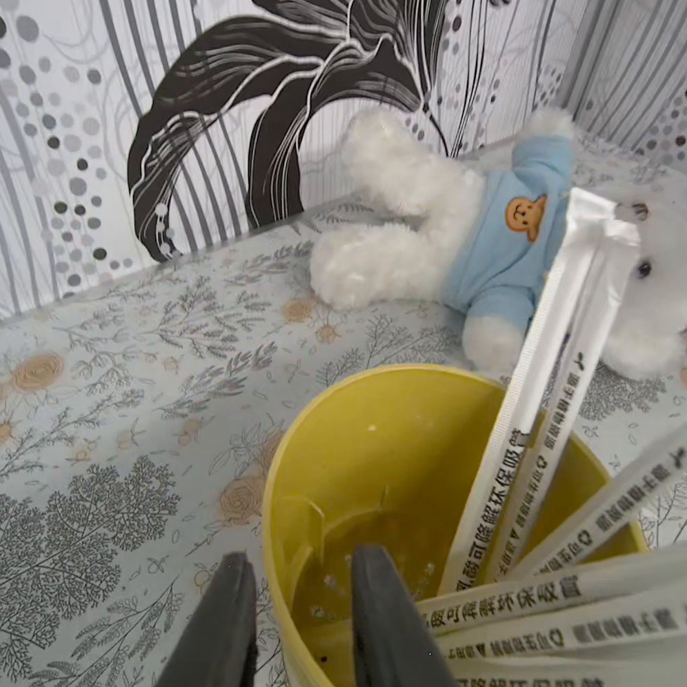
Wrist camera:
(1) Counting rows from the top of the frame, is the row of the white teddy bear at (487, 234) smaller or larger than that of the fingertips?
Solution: smaller
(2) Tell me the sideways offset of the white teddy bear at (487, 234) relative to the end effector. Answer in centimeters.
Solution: right 15.2 centimeters
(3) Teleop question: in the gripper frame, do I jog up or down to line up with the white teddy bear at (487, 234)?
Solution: down
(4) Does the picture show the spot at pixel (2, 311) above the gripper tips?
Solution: yes
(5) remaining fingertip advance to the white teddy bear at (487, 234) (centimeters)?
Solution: 29.7 centimeters
